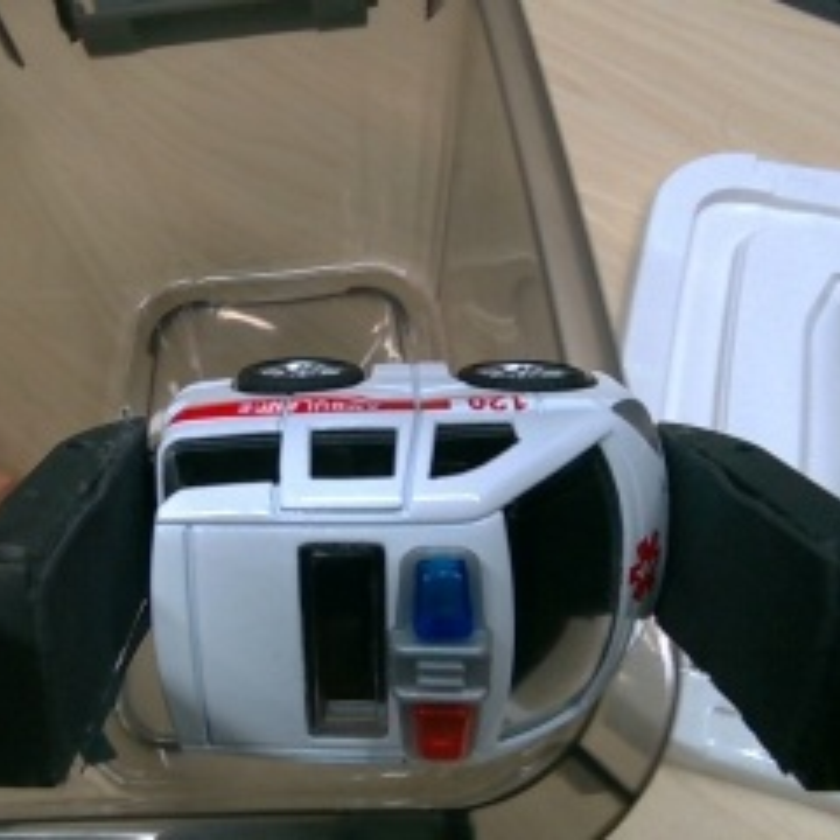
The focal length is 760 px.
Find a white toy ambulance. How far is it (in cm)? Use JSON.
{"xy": [411, 516], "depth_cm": 7.3}
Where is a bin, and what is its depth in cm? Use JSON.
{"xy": [246, 183], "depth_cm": 28.4}
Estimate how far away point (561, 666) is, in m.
0.084
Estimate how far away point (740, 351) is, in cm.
27.3
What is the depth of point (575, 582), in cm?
8.3
